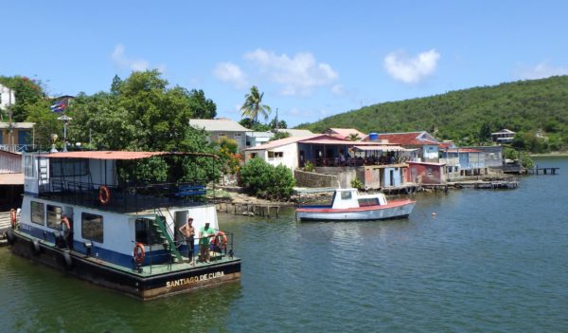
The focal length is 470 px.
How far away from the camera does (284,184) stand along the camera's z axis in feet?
157

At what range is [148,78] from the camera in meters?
41.4

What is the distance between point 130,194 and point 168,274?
28.4 feet

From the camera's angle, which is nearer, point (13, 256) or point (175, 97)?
point (13, 256)

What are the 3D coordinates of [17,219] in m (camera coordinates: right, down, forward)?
(-16.51, 3.29, 29.25)

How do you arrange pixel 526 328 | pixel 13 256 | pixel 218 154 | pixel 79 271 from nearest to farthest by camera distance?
pixel 526 328, pixel 79 271, pixel 13 256, pixel 218 154

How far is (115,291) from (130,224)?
3.00m

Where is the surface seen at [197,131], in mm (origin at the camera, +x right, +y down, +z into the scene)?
(-8815, -3564, 48031)

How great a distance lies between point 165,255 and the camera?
20.3 m

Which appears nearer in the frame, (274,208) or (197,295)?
(197,295)

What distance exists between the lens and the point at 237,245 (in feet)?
98.3

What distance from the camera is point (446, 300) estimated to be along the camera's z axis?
1995 centimetres

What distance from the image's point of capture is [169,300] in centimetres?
1922

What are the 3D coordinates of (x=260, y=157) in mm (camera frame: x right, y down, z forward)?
(-2743, -1007, 55812)

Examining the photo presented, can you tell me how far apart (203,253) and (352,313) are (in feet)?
22.4

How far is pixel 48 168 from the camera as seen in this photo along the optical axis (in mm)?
26234

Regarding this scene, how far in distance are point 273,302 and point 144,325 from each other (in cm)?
527

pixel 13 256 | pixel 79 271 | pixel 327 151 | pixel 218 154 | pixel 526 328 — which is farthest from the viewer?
pixel 327 151

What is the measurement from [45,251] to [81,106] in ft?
69.9

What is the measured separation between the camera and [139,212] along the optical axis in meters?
20.4

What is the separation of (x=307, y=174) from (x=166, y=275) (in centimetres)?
3759

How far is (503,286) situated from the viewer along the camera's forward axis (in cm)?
2159
